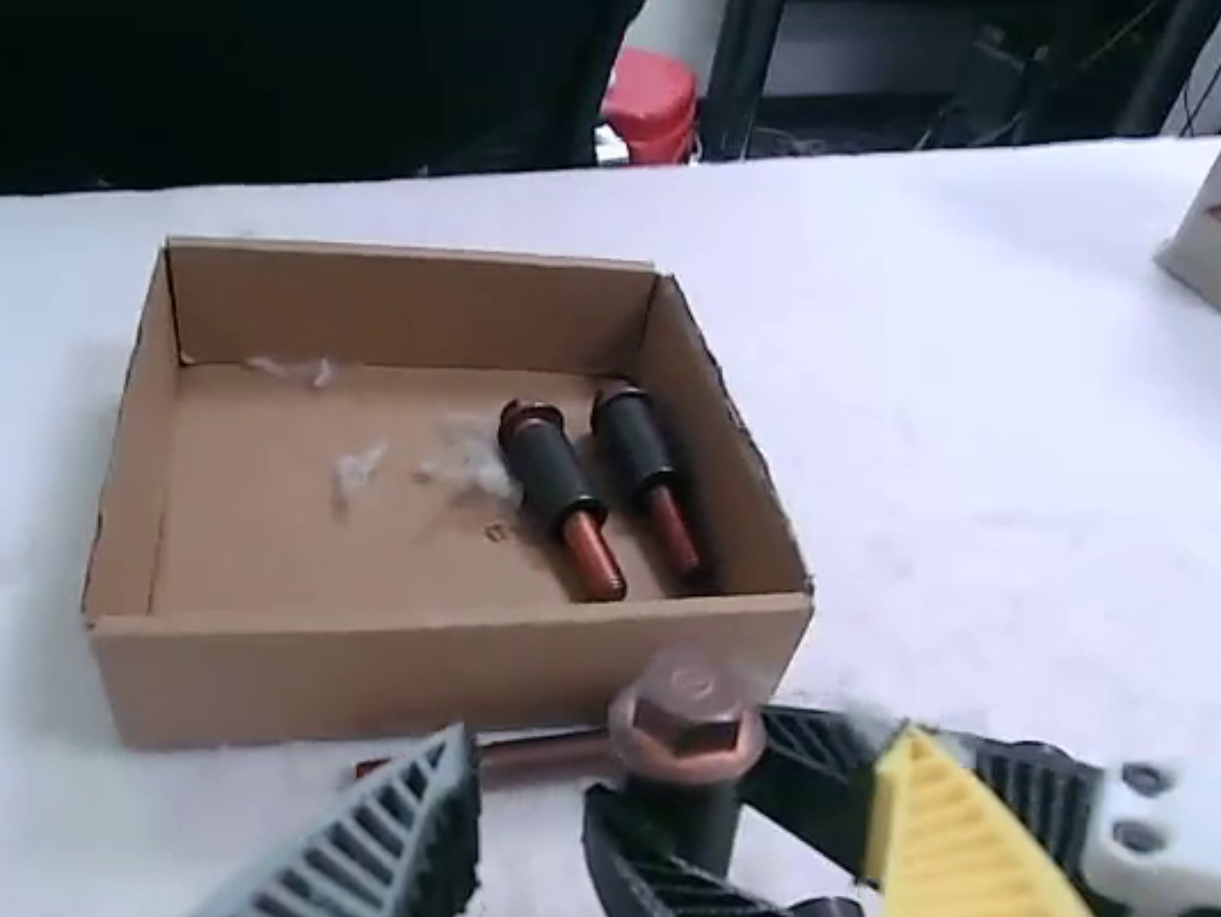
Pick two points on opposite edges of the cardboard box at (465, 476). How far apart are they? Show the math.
True size: about 16.8 cm
Opposite edges: (102, 498), (759, 459)
Size in the image = sqrt((759 - 102)^2 + (498 - 459)^2) = 658 px
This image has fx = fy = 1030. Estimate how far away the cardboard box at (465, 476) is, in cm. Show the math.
Depth = focal length * true size / size in the image = 1030 * 16.8 / 658 = 26.3 cm
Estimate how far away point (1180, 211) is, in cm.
55.5
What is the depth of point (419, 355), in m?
0.359
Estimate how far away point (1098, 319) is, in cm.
45.0
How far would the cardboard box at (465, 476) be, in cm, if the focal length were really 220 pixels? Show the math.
Depth = focal length * true size / size in the image = 220 * 16.8 / 658 = 5.6 cm
